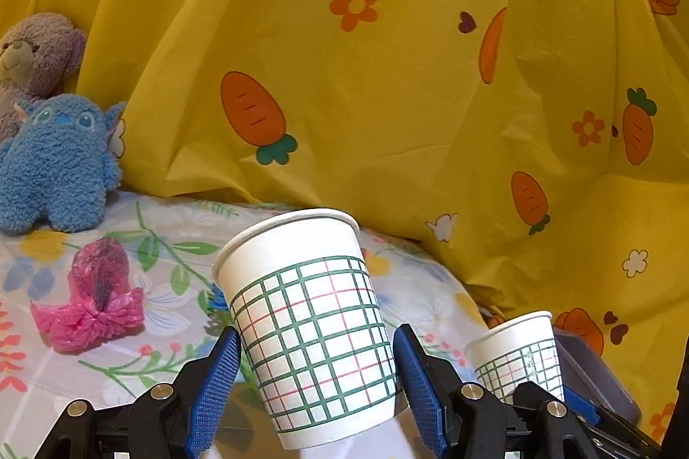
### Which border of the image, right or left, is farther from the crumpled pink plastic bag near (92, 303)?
Right.

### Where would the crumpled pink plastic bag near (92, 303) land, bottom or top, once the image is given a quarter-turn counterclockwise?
Bottom.

